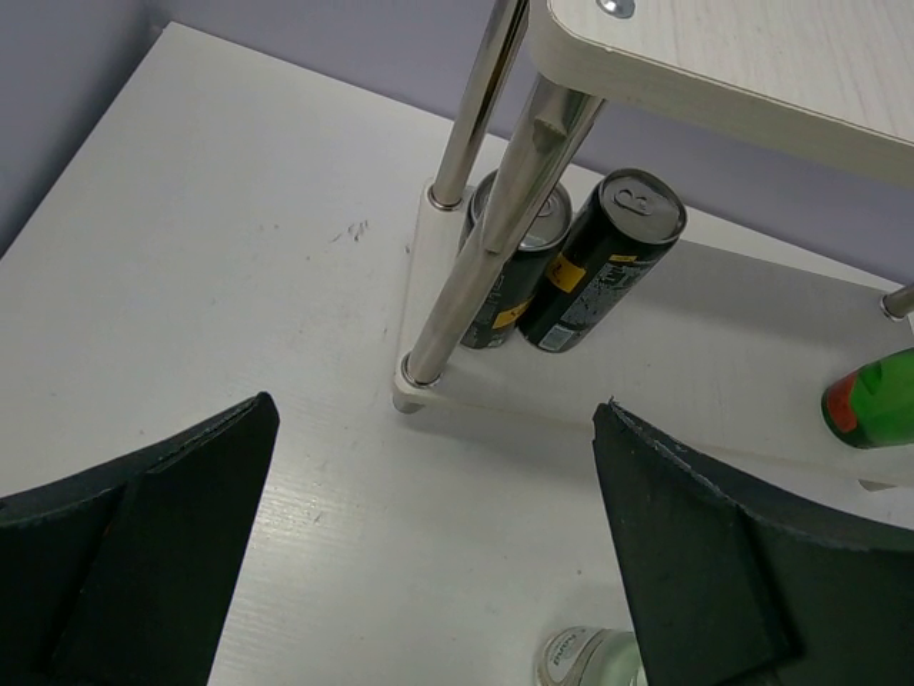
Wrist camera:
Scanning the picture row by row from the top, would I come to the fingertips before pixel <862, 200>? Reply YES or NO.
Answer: NO
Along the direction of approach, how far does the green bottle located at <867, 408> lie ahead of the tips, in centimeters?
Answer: 16.6 cm
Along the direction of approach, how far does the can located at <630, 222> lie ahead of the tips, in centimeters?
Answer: 17.3 cm
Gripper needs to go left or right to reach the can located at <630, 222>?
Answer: right
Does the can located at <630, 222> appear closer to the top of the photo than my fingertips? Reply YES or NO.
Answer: YES
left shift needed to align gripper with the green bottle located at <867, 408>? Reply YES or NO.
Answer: NO
